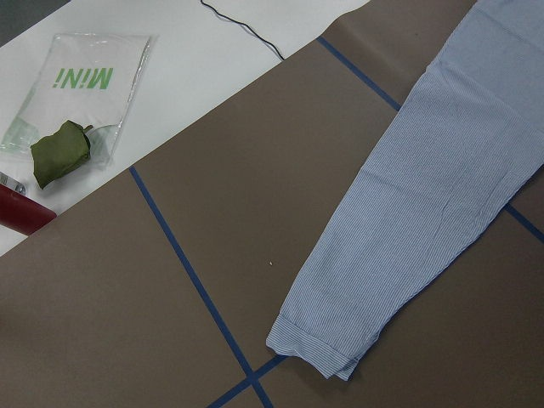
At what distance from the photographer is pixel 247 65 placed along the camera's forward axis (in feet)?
2.793

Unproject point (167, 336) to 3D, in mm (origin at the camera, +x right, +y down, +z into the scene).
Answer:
(-146, 181, 550)

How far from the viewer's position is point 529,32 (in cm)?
61.5

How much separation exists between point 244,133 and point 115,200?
0.794 feet

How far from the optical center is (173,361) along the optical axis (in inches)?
21.03

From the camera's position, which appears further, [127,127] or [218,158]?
[127,127]

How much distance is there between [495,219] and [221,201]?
15.16 inches

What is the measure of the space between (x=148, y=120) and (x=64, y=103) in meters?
0.235

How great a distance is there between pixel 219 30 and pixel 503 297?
2.569 ft

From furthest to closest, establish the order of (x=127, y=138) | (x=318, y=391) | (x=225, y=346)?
1. (x=127, y=138)
2. (x=225, y=346)
3. (x=318, y=391)

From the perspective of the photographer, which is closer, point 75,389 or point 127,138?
point 75,389

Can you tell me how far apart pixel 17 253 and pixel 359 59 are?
65.8 cm

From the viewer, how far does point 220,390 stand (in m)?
0.508

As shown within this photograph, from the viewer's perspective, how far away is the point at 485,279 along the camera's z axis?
1.618 feet

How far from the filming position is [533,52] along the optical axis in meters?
0.600

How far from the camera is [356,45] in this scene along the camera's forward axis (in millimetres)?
676

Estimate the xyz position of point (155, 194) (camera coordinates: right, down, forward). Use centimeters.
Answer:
(-19.1, -2.0, 64.6)

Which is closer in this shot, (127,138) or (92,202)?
(92,202)

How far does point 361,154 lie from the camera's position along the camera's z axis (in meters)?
0.595

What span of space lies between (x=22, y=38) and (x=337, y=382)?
3.774 ft

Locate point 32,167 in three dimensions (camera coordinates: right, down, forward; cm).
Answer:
(-52.5, -8.6, 86.4)

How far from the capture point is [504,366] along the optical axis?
1.485 feet

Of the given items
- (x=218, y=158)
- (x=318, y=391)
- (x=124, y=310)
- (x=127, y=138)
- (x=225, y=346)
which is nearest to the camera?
(x=318, y=391)
